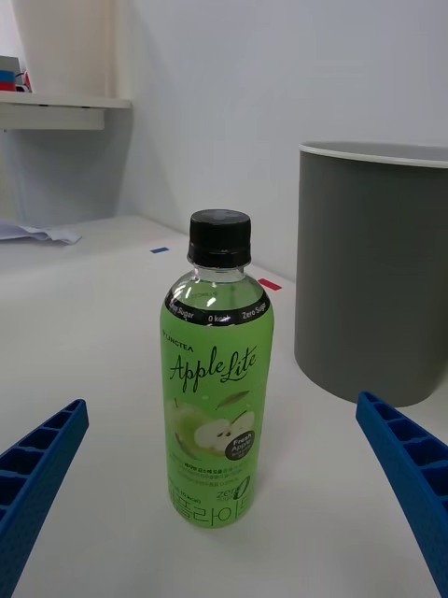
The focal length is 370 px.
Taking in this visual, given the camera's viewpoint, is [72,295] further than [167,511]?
Yes

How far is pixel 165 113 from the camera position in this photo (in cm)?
74.8

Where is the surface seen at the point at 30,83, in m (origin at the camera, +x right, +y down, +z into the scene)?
(-0.426, -0.479, 0.802)

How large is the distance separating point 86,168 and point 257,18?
71.4 cm

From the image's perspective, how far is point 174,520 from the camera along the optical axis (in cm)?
25.2

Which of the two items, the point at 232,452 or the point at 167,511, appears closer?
the point at 232,452

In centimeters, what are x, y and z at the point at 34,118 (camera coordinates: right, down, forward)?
(-40.8, -39.3, 78.4)

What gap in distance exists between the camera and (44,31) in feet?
2.352

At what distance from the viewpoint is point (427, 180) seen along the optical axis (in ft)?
0.802

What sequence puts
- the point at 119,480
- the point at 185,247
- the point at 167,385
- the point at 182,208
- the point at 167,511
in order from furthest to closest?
the point at 182,208 > the point at 185,247 > the point at 119,480 > the point at 167,511 > the point at 167,385

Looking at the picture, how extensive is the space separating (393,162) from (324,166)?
0.057m

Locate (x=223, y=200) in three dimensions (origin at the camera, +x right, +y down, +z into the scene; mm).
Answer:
(2, -190, 699)

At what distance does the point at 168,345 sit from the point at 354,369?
225 mm

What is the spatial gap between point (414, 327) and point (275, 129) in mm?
388

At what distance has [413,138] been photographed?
16.51 inches

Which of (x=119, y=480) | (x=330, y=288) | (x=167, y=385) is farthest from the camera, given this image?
(x=330, y=288)

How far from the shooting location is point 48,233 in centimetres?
72.5

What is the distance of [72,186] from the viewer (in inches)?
46.91

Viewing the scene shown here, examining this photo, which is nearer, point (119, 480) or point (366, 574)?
point (366, 574)

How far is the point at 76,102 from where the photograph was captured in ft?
2.514

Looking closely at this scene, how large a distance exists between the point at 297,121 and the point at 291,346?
32.7cm

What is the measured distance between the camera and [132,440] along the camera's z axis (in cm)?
31.2

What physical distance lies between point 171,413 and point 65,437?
0.302ft
